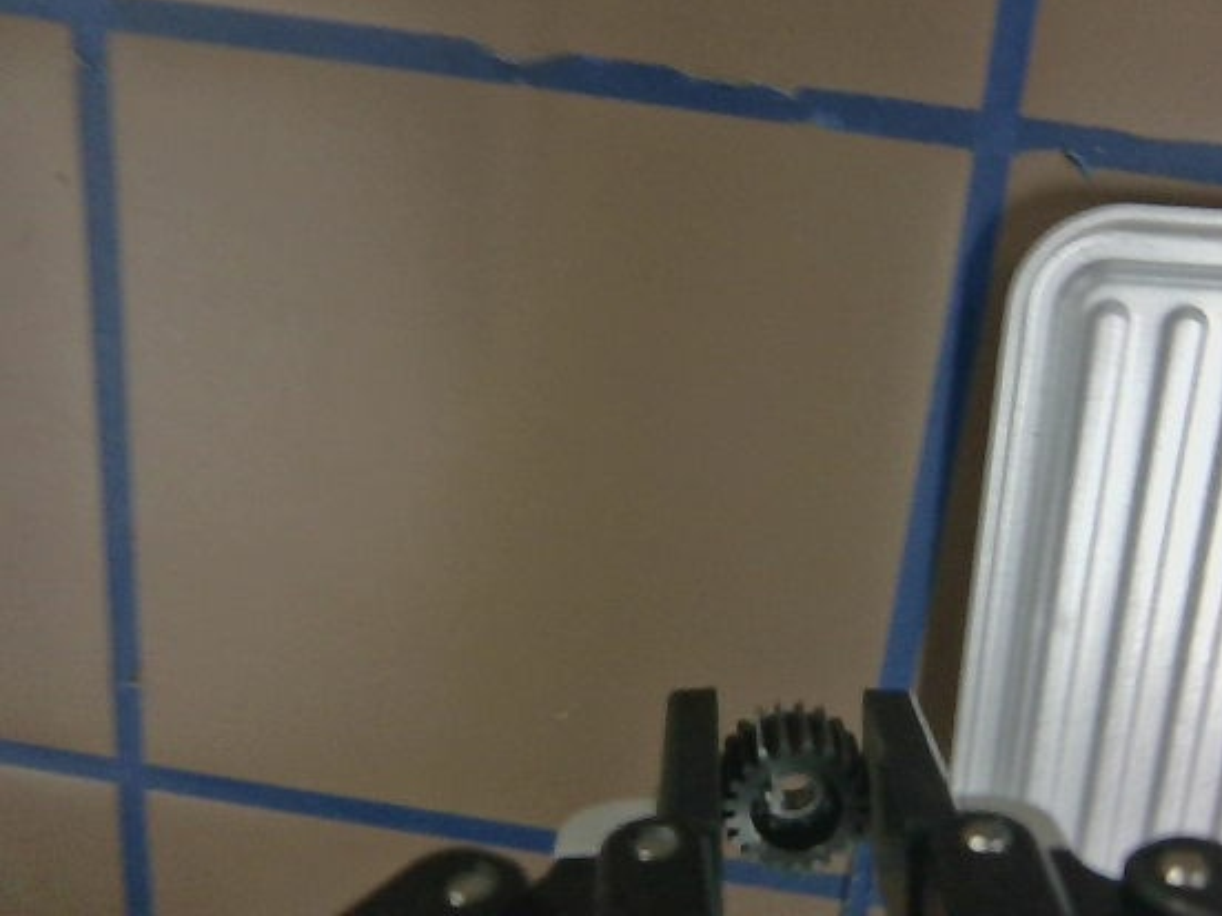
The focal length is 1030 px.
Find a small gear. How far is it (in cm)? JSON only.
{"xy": [790, 766], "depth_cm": 15.0}
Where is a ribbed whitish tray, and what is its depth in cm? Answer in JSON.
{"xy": [1194, 633], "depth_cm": 29.6}
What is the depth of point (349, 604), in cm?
31.7
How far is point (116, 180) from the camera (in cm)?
28.5
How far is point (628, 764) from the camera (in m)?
0.326
